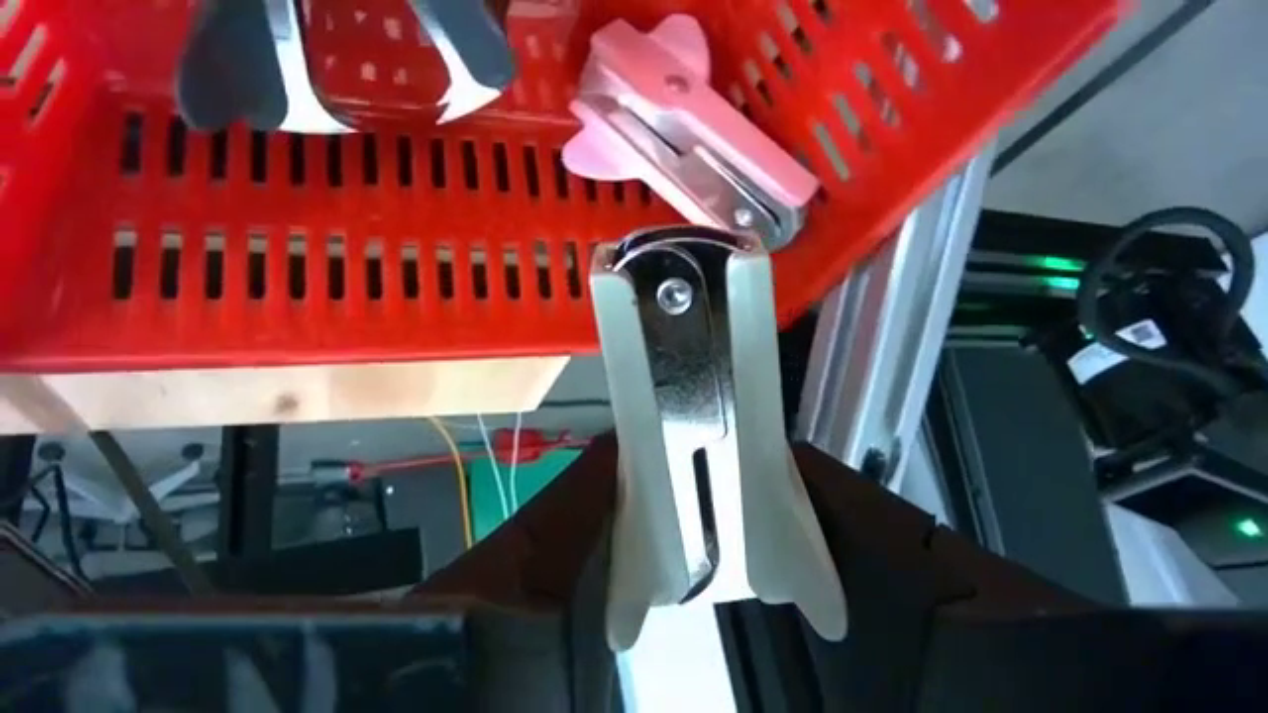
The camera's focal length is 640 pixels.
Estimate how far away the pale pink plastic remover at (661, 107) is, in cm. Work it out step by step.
Real span ≈ 5.2 cm
Edges: (581, 74), (801, 165)
Span in the image = √((801 - 581)² + (165 - 74)²) = 238 px
Distance from the camera = focal length × real span / span in the image = 640 × 5.2 / 238 = 14.0 cm
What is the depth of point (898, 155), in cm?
11.0
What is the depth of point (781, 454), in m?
0.082
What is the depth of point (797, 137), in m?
0.128
